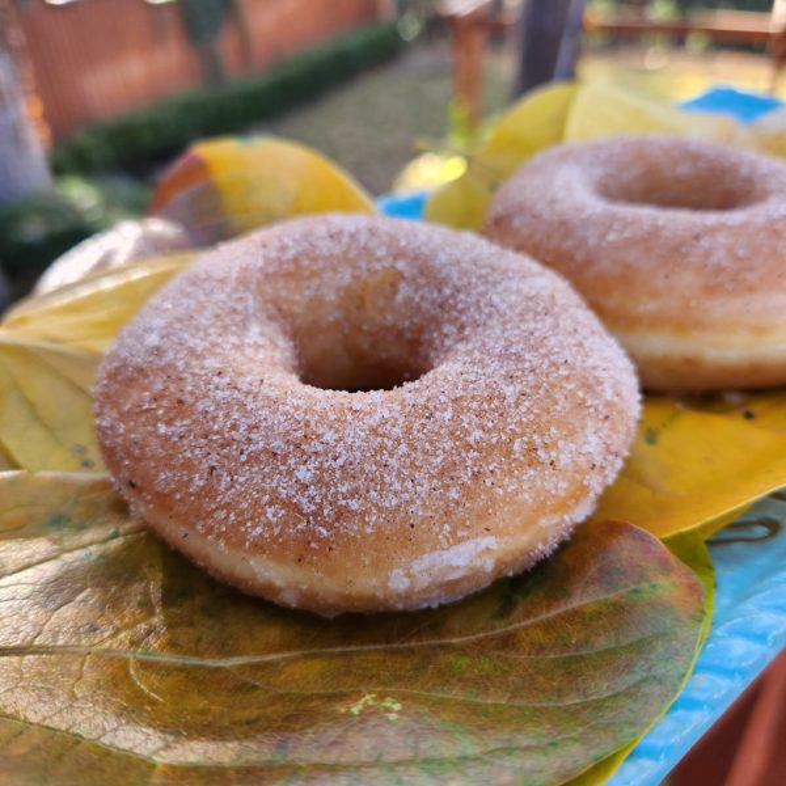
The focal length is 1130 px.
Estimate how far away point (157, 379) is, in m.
0.20
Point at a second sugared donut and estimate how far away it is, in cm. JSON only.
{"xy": [363, 413], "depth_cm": 19.1}
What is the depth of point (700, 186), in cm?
26.0
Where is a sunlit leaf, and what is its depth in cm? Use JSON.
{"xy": [252, 186], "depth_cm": 29.8}
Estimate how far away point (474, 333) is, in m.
0.21
